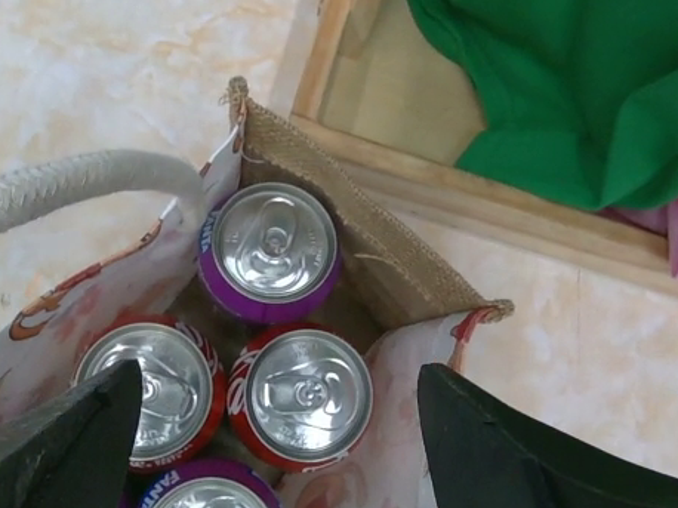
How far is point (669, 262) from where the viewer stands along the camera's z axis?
1.191 feet

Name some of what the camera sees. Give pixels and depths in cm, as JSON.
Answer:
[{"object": "canvas bag", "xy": [406, 255], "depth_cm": 23.3}]

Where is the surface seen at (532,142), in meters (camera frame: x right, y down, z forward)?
(0.122, -0.070, 0.384)

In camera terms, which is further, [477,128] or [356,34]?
[477,128]

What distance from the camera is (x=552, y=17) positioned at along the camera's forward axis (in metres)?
0.365

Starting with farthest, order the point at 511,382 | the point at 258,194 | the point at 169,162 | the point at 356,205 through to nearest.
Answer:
1. the point at 511,382
2. the point at 258,194
3. the point at 356,205
4. the point at 169,162

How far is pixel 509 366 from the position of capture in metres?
0.382

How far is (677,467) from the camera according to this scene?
0.390 metres

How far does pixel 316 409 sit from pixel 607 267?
252mm

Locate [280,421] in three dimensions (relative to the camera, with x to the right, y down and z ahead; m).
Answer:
(-0.024, 0.068, 0.231)

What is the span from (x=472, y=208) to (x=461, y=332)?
0.500 feet

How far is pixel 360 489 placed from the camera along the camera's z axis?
271 millimetres

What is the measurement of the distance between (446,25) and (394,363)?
0.834 feet

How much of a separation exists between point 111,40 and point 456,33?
0.760 feet

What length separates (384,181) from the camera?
355 millimetres

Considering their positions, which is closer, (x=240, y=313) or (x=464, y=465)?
(x=464, y=465)

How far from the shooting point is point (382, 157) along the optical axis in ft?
1.118

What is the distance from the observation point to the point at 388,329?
1.107 feet
